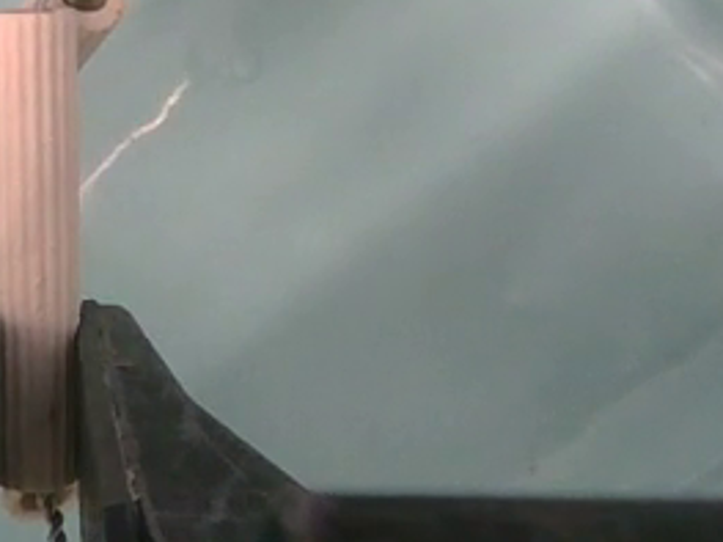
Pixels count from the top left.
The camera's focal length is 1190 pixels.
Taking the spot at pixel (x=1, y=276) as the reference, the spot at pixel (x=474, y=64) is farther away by 16.2 cm.
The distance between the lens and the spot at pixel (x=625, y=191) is 28.9 cm.
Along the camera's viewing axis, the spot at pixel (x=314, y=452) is 29.4 cm out.
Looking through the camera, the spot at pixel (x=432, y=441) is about 29.3 cm away.
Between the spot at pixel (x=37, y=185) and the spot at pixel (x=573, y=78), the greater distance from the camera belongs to the spot at pixel (x=573, y=78).
